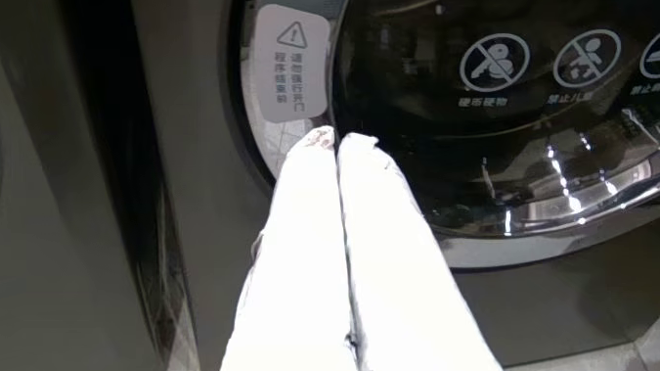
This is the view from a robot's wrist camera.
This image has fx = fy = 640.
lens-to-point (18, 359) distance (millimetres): 708
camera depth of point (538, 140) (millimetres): 585
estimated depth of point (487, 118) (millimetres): 554
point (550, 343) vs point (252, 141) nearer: point (252, 141)
